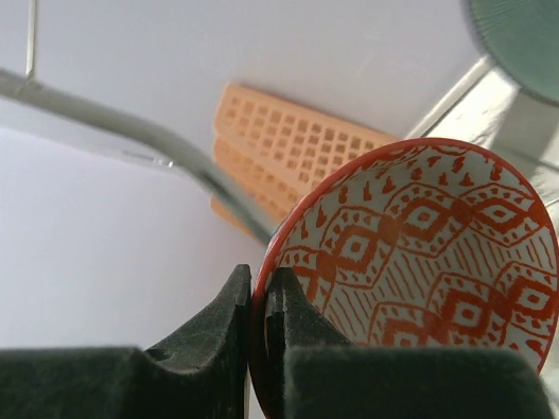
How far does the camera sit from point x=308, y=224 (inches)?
6.0 in.

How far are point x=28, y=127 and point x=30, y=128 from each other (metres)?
0.005 m.

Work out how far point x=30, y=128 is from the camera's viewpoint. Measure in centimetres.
89.6 cm.

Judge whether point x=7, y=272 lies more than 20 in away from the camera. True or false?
True.

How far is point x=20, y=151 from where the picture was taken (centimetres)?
88.8 cm.

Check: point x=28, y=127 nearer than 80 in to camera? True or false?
True.

